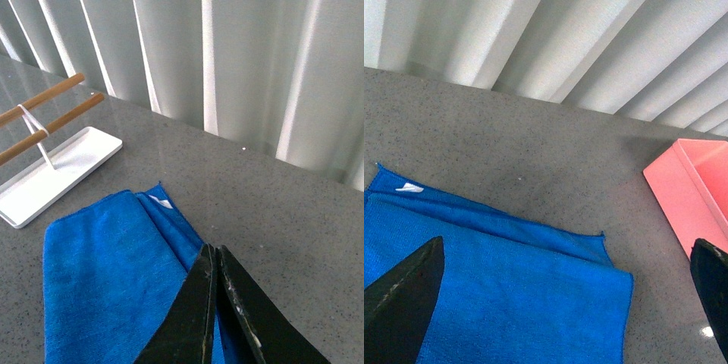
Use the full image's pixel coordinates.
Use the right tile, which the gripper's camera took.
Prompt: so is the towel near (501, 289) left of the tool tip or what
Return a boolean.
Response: True

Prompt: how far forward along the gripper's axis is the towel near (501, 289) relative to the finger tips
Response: Close to 0.162 m.

